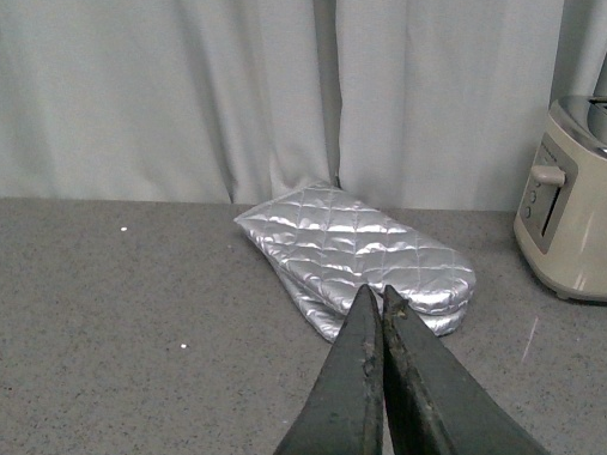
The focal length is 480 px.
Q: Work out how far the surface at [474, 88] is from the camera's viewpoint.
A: Depth: 0.58 m.
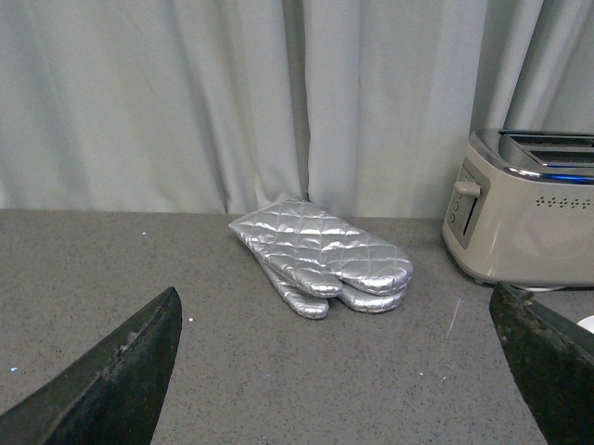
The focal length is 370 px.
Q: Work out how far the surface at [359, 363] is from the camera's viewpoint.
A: Depth: 0.42 m.
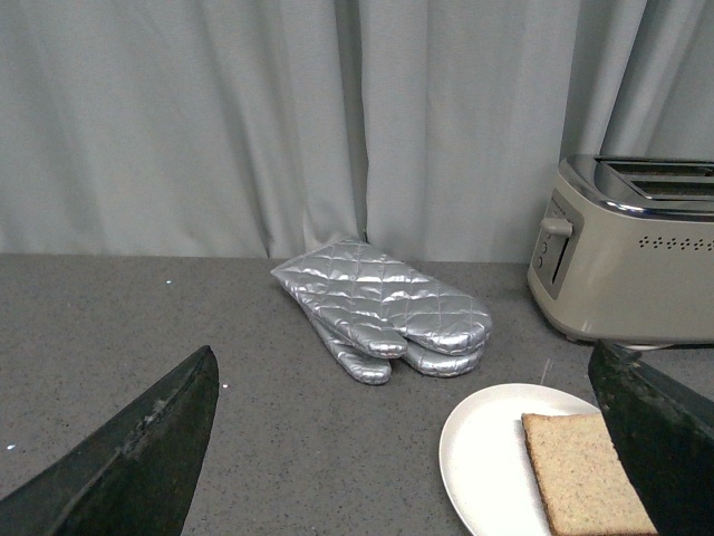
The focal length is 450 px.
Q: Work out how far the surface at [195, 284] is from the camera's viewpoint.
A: Depth: 0.62 m.
